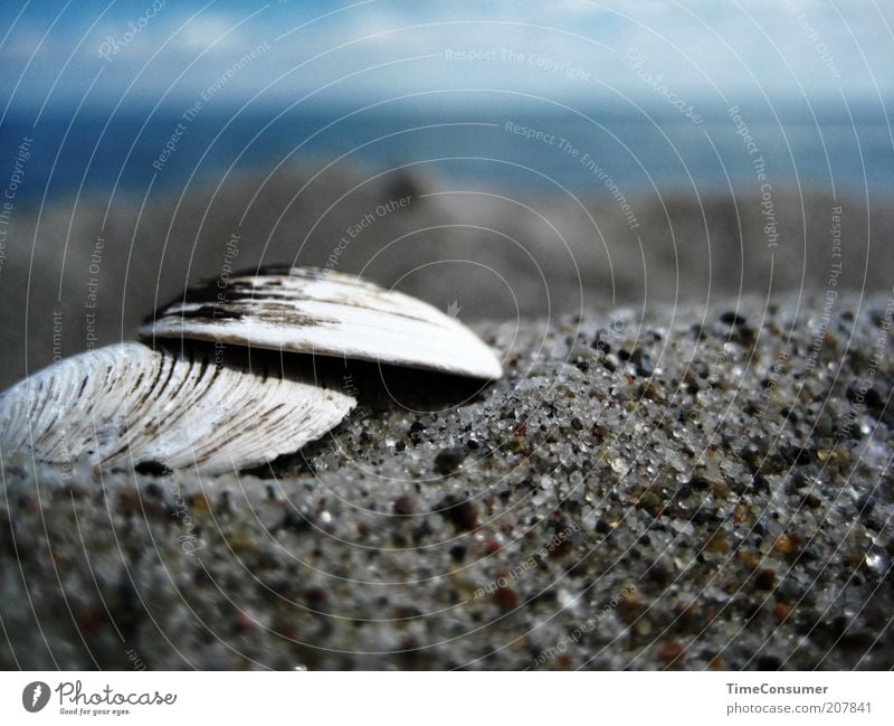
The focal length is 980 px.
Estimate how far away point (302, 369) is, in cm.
8.2
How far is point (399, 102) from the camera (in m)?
0.085
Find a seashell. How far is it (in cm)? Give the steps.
Pixel: (324, 321)
Endpoints: (163, 308), (492, 351)
Apparent size = √((492 - 163)² + (351 - 308)²) = 332 px
Physical size ≈ 2.8 cm
Distance = focal length · physical size / apparent size = 980 · 2.8 / 332 = 8.3 cm
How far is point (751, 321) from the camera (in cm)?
9.2
